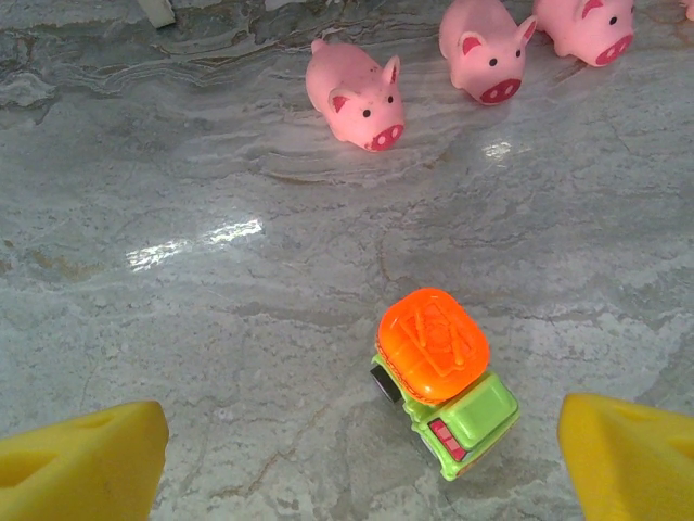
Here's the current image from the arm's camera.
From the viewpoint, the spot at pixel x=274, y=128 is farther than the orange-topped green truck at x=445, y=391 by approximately 0.078 metres.
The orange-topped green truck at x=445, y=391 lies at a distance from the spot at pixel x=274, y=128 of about 0.135 metres.
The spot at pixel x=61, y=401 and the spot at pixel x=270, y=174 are 0.115 metres apart.
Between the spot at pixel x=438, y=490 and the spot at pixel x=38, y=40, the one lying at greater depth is the spot at pixel x=38, y=40.
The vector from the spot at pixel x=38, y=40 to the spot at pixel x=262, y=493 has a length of 0.248 metres.
